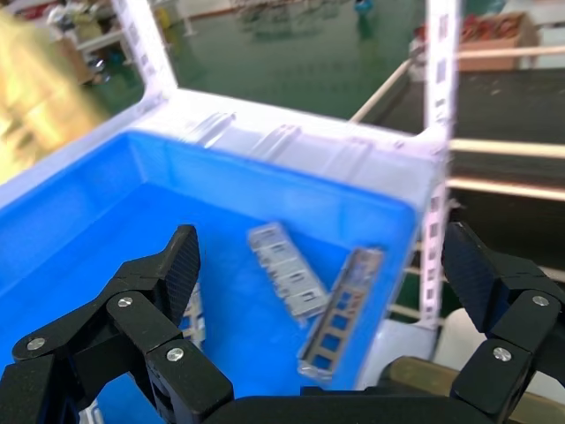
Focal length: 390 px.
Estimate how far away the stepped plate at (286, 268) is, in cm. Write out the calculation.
Physical size ≈ 3.8 cm
Edge pixels: (271, 280), (303, 258)
Apparent size = √((303 - 271)² + (280 - 258)²) = 39 px
Depth = focal length · physical size / apparent size = 390 · 3.8 / 39 = 38.0 cm
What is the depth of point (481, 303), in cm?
12.5
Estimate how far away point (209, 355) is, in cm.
31.9
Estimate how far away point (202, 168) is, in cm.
43.8
